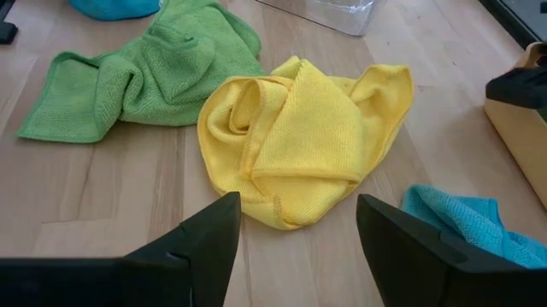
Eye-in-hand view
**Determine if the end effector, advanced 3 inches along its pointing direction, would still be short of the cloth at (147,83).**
yes

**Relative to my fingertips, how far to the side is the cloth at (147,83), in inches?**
4.6 inches left

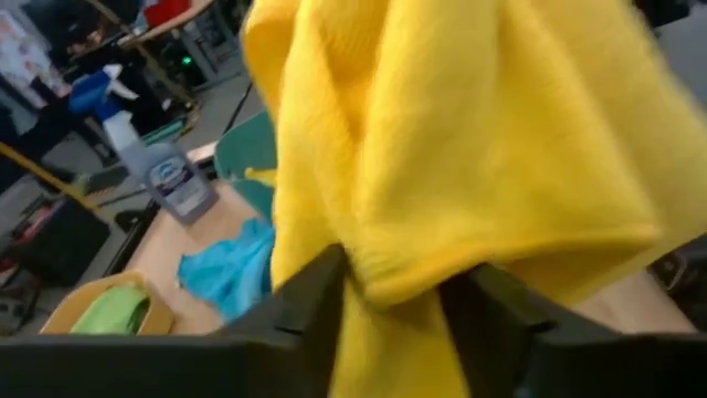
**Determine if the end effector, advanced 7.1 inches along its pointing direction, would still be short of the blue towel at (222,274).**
yes

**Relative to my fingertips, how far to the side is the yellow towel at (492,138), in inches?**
1.1 inches right

